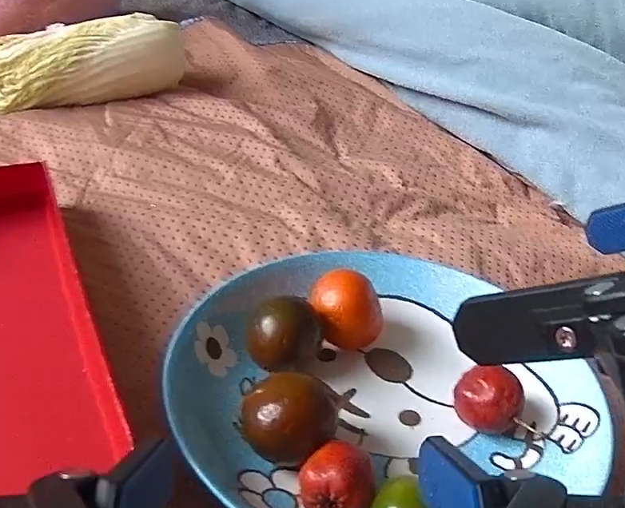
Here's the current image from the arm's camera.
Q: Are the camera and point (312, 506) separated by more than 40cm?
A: No.
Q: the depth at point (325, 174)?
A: 43.4cm.
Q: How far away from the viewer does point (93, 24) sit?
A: 47.7cm.
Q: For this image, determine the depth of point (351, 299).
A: 28.8cm.
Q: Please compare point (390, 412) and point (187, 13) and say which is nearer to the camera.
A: Point (390, 412).
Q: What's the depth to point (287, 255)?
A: 35.2cm.
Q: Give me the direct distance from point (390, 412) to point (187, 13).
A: 70.4cm.
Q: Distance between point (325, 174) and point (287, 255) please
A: 10.4cm.
